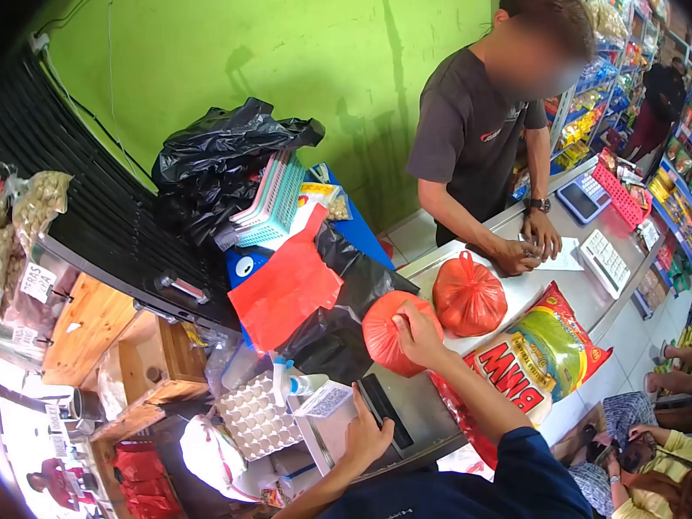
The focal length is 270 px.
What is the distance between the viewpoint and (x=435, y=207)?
0.62m

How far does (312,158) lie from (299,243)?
1.503ft

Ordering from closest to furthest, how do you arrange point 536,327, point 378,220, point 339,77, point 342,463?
point 342,463 < point 536,327 < point 339,77 < point 378,220

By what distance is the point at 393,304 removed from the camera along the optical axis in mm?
542

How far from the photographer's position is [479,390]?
35.8cm

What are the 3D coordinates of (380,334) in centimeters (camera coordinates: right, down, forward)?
(6.9, 15.4, 52.7)

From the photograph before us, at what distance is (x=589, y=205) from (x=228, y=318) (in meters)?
1.53

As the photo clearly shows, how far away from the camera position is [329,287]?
0.65 metres

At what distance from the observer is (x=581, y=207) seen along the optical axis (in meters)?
0.81

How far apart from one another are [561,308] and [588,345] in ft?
0.37

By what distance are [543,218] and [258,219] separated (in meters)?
0.76

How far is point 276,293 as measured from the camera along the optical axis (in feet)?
2.29

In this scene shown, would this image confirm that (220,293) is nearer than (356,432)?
No

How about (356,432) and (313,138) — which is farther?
(313,138)

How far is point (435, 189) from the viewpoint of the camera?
613mm

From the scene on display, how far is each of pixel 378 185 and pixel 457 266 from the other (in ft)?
2.82

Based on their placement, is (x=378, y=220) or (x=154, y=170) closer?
(x=154, y=170)

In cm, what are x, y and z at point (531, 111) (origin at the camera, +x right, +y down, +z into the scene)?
(49.3, -41.1, 50.6)

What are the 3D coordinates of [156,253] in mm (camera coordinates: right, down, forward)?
(-511, -22, 585)

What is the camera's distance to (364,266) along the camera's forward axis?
66.9cm

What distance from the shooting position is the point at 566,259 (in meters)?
0.55

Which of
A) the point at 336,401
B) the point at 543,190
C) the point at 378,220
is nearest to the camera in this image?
the point at 336,401

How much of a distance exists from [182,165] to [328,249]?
1.448 feet
